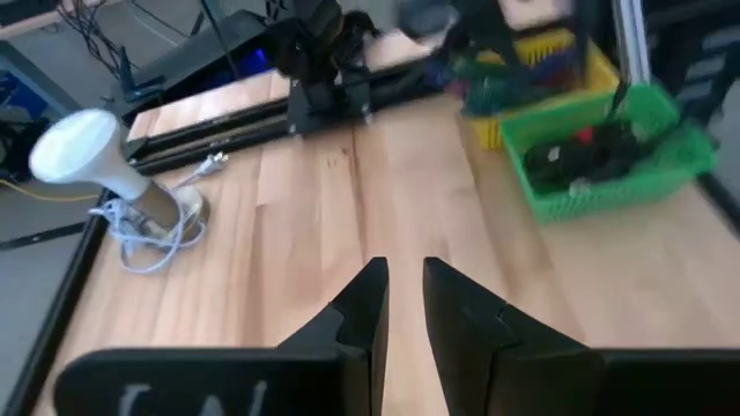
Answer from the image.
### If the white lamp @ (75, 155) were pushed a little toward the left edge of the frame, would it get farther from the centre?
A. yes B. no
A

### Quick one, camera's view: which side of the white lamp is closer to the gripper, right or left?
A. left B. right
B

